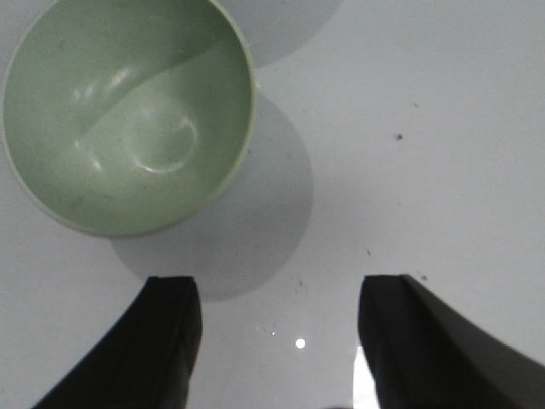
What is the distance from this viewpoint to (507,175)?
0.812ft

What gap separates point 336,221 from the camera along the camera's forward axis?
0.253 m

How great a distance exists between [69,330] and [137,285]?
0.050 metres

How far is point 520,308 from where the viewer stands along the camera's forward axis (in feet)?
0.777

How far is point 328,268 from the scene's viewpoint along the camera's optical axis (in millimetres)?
250

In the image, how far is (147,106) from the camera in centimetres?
27.6

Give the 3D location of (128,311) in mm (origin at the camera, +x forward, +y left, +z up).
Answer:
(95, 32, -26)

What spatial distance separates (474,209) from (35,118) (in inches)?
10.14

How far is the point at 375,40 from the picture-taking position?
267 mm

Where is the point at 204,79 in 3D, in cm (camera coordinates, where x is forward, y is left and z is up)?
(26.0, 4.0, 7.1)

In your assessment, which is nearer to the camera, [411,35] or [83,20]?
[83,20]

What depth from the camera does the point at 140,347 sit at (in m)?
0.084

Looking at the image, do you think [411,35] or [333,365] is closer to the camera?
[333,365]

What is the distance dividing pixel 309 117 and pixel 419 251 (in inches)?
4.12

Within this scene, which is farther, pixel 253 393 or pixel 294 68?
pixel 294 68

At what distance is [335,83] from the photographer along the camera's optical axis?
0.266m

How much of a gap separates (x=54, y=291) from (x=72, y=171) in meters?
0.078

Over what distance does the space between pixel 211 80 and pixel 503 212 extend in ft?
0.621

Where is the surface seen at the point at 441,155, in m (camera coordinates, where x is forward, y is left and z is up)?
(0.253, -0.103, 0.023)

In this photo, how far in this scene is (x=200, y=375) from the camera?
0.249 metres

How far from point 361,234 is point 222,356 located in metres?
0.110
